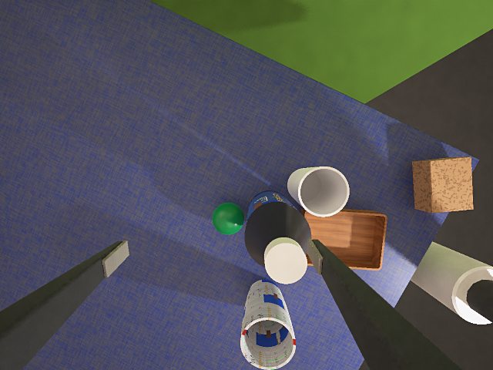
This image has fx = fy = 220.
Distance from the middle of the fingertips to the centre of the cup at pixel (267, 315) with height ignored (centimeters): 16.6cm
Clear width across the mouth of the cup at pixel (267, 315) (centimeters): 5.9cm
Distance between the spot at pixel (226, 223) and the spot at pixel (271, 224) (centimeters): 12.8cm
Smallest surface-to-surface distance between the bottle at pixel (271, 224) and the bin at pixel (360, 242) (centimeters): 1.7cm
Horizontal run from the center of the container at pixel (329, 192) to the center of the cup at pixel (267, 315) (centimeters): 18.9cm
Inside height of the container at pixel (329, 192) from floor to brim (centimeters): 9.2cm
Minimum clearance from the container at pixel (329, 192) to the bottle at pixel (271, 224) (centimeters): 0.7cm
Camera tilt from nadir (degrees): 5 degrees
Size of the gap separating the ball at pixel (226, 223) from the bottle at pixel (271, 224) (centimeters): 0.6cm
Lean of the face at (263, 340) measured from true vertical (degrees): 2 degrees
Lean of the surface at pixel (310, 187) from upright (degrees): 90 degrees
